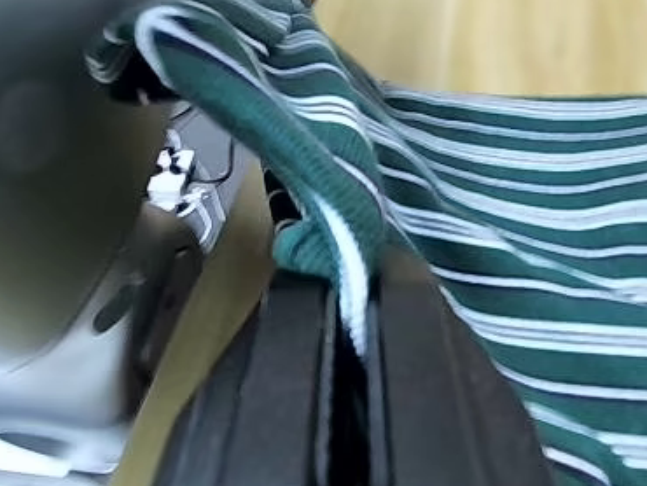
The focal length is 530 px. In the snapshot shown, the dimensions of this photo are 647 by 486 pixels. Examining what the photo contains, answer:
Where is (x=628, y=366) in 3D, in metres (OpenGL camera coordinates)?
(0.106, -0.043, -0.180)

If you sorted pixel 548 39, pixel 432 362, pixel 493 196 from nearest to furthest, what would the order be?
pixel 432 362 → pixel 493 196 → pixel 548 39

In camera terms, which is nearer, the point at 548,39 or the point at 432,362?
the point at 432,362

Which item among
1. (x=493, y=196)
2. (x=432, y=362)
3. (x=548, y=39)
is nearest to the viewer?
(x=432, y=362)

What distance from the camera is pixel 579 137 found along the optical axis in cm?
25.2

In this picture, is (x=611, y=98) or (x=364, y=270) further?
(x=611, y=98)

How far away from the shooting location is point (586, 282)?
0.201m

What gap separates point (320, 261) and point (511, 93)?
0.243 m

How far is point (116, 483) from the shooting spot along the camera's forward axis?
0.599 feet

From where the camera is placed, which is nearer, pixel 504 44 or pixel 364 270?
pixel 364 270

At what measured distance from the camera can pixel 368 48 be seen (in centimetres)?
31.4

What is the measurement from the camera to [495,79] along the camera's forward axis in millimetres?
288

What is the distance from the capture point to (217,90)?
3.04 inches

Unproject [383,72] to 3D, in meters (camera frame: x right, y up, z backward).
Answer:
(0.035, 0.098, -0.298)

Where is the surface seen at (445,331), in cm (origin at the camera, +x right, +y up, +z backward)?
(1.6, -1.1, -6.8)

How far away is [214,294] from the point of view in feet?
0.726

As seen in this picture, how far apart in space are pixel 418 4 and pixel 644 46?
0.141 meters

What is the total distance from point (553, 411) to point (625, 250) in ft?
0.269

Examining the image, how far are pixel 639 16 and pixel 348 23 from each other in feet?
0.608

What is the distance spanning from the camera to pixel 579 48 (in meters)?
0.301

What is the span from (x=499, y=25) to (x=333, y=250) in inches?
11.89

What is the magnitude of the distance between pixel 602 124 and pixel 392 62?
12.0cm

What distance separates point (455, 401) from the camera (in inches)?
2.48
